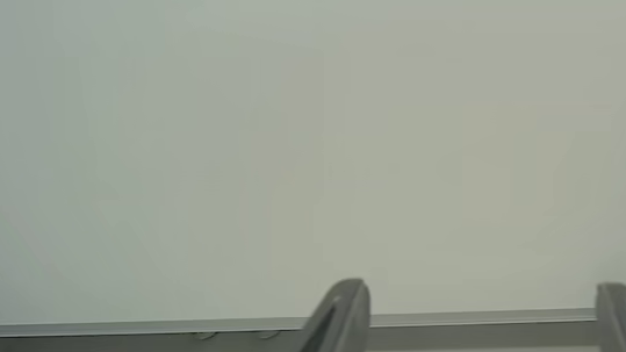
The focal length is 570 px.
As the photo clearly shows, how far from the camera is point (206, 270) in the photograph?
710 millimetres

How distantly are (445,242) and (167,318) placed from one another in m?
0.37

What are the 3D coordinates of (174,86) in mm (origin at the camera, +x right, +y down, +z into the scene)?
(-126, -83, 610)

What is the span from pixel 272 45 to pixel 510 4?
21.8cm

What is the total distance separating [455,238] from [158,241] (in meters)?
0.34

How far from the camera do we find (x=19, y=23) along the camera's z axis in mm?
624

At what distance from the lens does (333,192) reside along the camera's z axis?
61.6 centimetres

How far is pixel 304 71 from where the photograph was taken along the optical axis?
566mm

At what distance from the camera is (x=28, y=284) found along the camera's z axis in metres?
0.79

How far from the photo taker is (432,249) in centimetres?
61.5

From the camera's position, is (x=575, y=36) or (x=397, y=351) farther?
(x=397, y=351)

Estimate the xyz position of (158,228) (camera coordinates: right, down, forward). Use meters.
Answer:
(-0.167, 0.061, 0.699)

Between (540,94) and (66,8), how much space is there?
1.438 ft

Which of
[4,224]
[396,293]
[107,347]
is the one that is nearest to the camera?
[396,293]

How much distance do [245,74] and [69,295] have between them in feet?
1.30

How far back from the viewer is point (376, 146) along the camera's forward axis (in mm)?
579

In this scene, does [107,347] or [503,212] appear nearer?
[503,212]

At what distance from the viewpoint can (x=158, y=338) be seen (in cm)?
86.5

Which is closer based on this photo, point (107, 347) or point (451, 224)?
point (451, 224)

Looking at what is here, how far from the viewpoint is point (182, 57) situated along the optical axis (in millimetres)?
594

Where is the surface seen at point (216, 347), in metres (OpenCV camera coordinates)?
(-0.130, 0.237, 0.818)

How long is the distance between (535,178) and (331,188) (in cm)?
21.3

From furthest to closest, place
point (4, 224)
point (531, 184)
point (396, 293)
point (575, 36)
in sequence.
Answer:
point (4, 224), point (396, 293), point (531, 184), point (575, 36)
